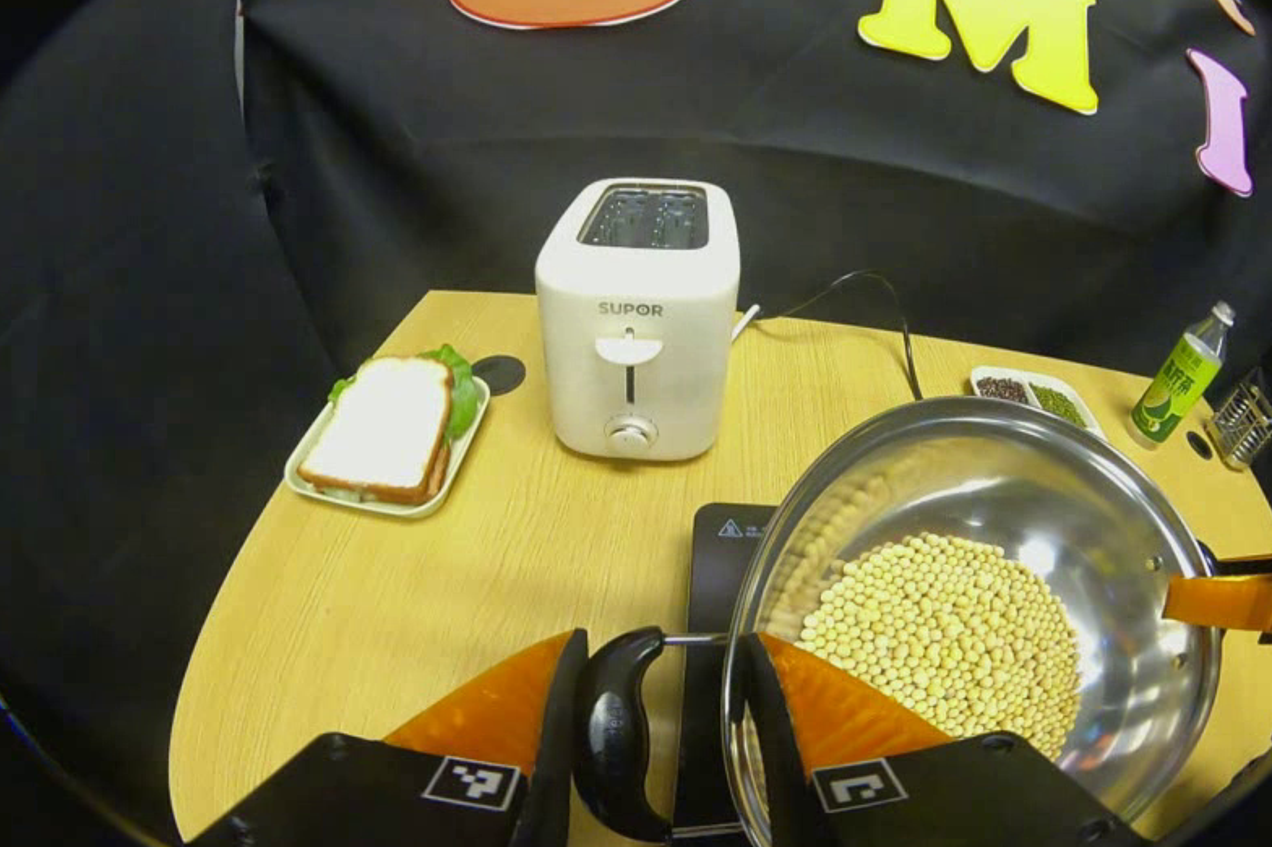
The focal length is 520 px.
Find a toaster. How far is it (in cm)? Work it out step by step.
Location: (638, 315)
Edges: (539, 320), (735, 320)
Apparent span = 735 − 539 = 196 px
Actual span ≈ 10.7 cm
Distance from the camera = focal length × actual span / apparent span = 520 × 10.7 / 196 = 28.4 cm
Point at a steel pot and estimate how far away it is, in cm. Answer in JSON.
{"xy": [1076, 508], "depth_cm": 21.6}
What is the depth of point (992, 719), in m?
0.162
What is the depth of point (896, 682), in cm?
17.8
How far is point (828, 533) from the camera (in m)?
0.206
